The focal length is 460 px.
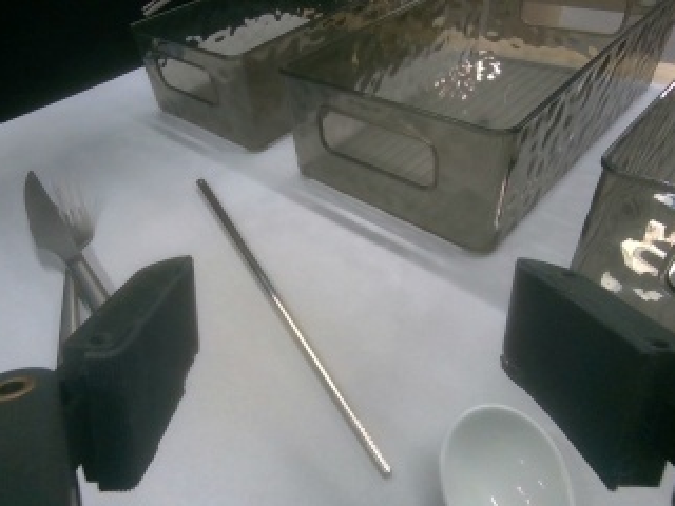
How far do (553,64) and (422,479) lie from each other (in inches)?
15.26

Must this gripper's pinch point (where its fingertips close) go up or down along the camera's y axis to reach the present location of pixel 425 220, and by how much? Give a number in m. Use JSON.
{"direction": "up", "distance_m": 0.025}

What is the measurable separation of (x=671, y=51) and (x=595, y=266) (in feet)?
1.034

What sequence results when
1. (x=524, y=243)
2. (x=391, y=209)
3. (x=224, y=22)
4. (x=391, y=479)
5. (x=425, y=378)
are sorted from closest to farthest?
(x=391, y=479)
(x=425, y=378)
(x=524, y=243)
(x=391, y=209)
(x=224, y=22)

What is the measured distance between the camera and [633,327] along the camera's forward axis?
0.239 feet

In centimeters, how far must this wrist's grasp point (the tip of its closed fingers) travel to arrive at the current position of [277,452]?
10.8

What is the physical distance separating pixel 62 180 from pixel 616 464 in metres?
0.399

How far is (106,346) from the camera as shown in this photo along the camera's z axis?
6.2cm

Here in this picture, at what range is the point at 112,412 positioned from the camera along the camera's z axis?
0.206 feet

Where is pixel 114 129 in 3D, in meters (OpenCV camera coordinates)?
(-0.207, -0.115, 0.413)

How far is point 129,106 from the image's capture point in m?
0.445

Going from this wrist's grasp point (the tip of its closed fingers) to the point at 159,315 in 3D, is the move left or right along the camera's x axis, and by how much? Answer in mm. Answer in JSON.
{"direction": "left", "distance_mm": 31}

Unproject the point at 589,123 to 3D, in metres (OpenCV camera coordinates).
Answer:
(0.155, -0.080, 0.291)

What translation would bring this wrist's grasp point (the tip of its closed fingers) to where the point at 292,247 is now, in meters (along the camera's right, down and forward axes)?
(-0.030, -0.010, 0.163)

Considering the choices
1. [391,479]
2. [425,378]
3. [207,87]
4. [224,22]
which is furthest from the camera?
[224,22]

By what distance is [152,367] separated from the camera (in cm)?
7.2

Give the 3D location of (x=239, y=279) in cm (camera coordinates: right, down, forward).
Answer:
(-5.6, 1.5, 26.0)

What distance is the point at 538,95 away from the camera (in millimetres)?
382

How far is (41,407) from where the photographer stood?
0.056 meters

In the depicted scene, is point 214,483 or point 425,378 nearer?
point 214,483

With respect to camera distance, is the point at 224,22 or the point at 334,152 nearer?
the point at 334,152

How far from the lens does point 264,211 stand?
0.304 m

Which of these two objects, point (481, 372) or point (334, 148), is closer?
point (481, 372)

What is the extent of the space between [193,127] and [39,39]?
634 mm

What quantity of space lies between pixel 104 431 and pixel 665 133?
302 millimetres

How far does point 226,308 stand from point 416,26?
0.271 meters

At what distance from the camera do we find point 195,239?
28.9 centimetres
